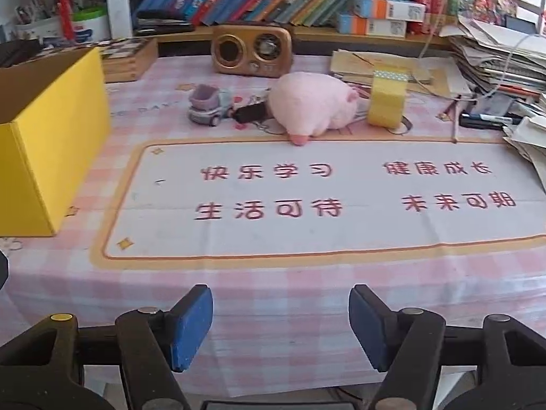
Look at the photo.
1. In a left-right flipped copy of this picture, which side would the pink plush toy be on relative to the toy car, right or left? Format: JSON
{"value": "left"}
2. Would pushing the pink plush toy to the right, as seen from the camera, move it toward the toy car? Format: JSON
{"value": "no"}
